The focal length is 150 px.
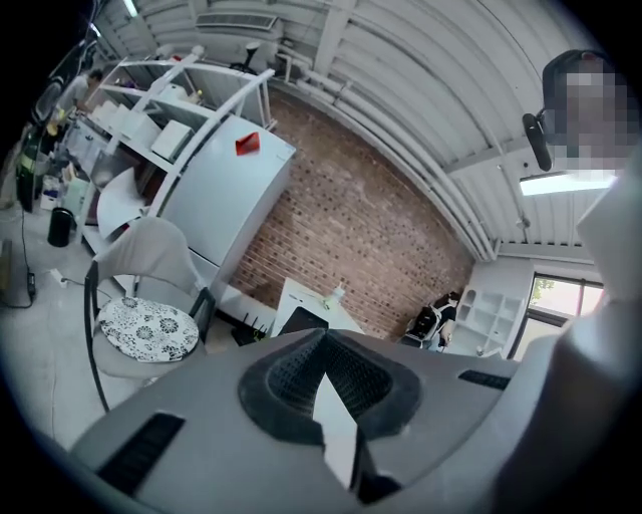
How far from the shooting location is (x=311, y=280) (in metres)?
1.532

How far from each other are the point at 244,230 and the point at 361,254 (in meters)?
1.199

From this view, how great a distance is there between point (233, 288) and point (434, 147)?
9.231ft

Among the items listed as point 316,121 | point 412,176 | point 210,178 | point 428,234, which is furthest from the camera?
point 428,234

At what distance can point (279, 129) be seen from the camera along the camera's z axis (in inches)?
51.85

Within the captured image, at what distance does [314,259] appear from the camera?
1524 millimetres

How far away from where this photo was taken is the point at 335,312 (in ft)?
3.476

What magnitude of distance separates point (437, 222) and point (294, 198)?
2.024 metres

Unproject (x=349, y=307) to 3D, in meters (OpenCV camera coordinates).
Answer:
(0.291, 0.589, 1.658)

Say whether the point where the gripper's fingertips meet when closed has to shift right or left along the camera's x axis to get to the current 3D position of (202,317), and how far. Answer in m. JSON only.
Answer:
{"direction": "left", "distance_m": 0.572}

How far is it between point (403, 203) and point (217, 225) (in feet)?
6.400

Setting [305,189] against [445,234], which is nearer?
[305,189]

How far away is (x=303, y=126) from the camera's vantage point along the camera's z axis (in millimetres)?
1374

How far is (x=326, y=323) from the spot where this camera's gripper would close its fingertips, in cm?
47.3

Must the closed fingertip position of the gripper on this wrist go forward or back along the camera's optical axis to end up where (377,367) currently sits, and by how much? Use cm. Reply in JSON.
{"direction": "back", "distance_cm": 4.6}

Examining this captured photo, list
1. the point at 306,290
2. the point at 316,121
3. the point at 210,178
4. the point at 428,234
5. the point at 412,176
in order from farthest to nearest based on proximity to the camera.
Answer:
the point at 428,234 → the point at 412,176 → the point at 316,121 → the point at 306,290 → the point at 210,178

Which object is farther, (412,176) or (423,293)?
(423,293)

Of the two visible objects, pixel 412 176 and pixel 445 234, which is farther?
pixel 445 234

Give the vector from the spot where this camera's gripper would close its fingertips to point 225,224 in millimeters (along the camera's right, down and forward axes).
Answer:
(-566, -232, 651)

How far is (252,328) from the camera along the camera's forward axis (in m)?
1.385

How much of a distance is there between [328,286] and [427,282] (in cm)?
149.6

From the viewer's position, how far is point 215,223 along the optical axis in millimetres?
745

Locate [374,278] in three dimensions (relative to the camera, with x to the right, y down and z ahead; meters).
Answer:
(0.590, 0.265, 1.705)

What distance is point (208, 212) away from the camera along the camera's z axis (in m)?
0.726

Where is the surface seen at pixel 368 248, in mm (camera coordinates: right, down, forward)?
(500, -83, 1656)

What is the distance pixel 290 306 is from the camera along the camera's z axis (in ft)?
2.349

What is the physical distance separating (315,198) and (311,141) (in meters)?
0.666
